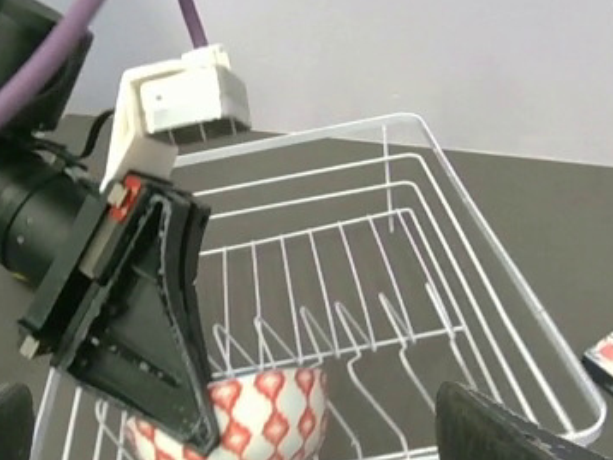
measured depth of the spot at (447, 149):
80.3 centimetres.
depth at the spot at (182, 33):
83.8 centimetres.
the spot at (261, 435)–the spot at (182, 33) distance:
63.7 centimetres.
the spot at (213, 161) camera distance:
84.7 centimetres.
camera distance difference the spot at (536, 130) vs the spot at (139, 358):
44.2 centimetres.
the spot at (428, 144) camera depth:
80.9 centimetres.
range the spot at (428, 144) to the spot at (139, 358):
56.9 centimetres.
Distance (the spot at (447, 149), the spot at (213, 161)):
28.2 centimetres.
